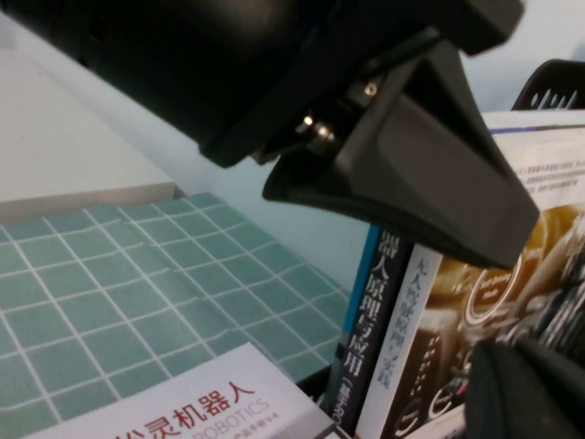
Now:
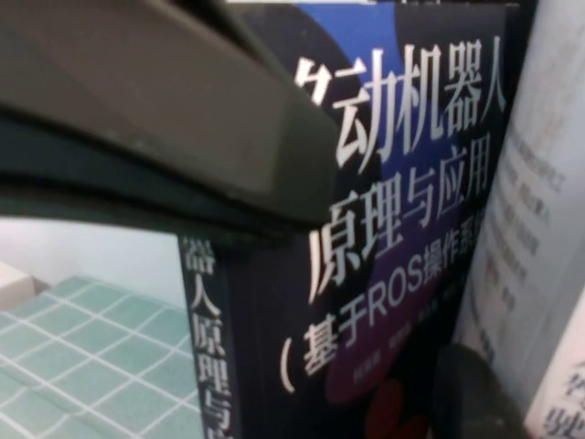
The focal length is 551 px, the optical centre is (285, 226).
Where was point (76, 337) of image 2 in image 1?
[205, 241]
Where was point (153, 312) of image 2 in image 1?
[264, 241]
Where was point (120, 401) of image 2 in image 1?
[232, 299]
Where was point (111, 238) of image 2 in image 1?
[248, 173]
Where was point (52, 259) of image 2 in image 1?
[194, 173]
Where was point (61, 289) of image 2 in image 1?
[197, 200]
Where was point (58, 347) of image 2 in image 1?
[191, 244]
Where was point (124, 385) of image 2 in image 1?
[236, 289]
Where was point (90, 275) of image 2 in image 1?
[220, 196]
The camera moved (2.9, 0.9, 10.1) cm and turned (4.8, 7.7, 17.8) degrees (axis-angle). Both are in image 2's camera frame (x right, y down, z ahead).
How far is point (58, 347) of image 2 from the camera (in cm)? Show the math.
Match in image 1: (191, 244)
Lens distortion: small
Corrected for the turn = (191, 244) rotated by (-4.8, -7.7, -17.8) degrees = (130, 332)
Shift in x = 130 - 58 = 72 px
Pixels from centre = 130 - 285 = -155 px
Depth = (focal length * move right - pixels from centre * move ahead) / shift = (551 * 2.9 - (-155) * 10.1) / 72 = (1597.9 - (-1565.5)) / 72 = 3163.4 / 72 = 43.9 cm
